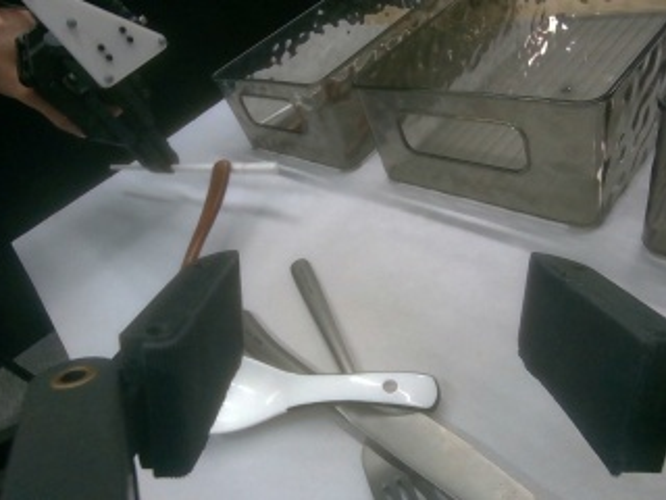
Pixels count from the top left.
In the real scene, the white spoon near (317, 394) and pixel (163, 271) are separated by 20.0 cm, point to point.
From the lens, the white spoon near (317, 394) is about 20.6 cm away.
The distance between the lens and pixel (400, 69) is 31.4 cm.
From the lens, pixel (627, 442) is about 7.3 cm away.
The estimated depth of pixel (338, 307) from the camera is 26.3 cm.
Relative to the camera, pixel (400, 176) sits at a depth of 31.8 cm.
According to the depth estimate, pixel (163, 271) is 35.4 cm from the camera.
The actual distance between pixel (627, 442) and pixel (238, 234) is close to 30.9 cm.
